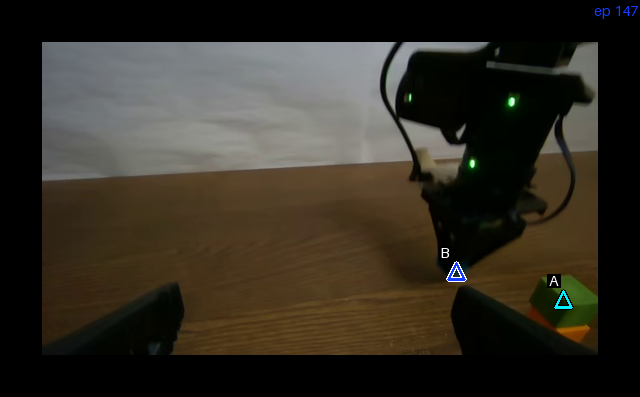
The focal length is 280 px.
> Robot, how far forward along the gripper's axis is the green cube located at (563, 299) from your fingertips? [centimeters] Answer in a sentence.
In the pointing direction, the distance still to close between the jaws and the green cube located at (563, 299) is 9.7 centimeters.
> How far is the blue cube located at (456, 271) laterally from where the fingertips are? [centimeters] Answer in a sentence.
Seen from the wrist camera, the blue cube located at (456, 271) is offset from the fingertips by 15.5 centimeters to the right.
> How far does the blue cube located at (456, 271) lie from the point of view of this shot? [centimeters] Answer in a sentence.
By my estimate, the blue cube located at (456, 271) is 32.8 centimeters from the camera.
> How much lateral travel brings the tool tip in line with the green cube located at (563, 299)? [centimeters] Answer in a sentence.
The arm's lateral step to align the jaws with the green cube located at (563, 299) is 18.3 centimeters to the right.
